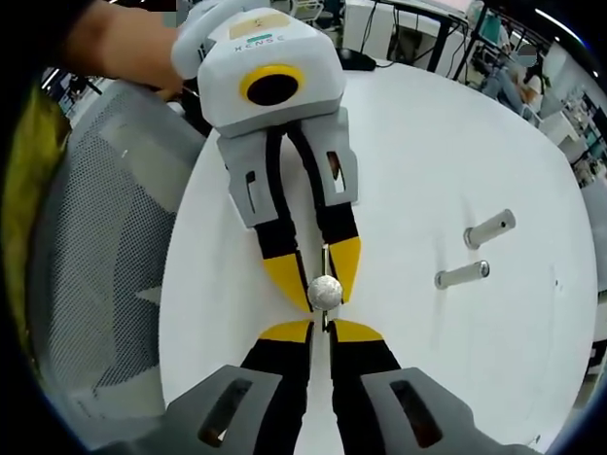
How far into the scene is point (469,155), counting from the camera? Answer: Roughly 216 mm.
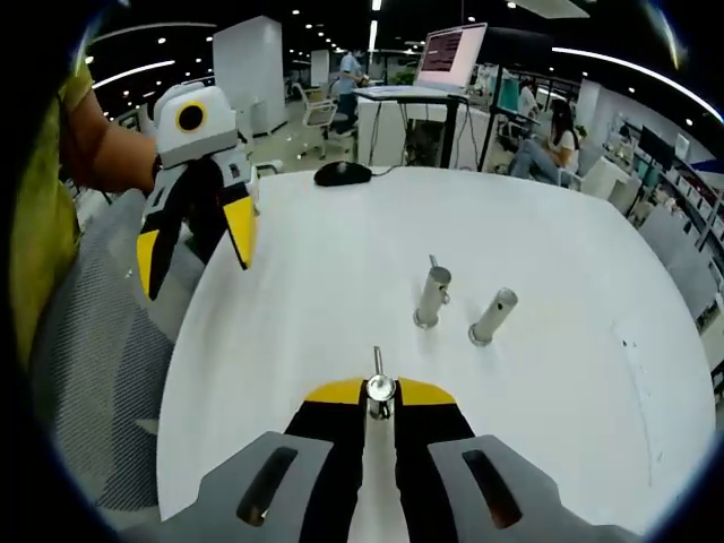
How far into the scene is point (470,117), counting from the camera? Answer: Roughly 1463 mm.
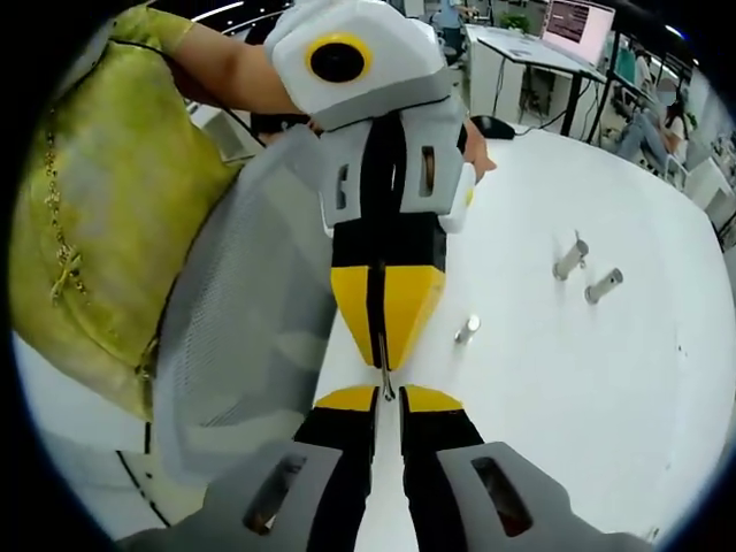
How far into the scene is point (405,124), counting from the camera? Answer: Roughly 102 mm.
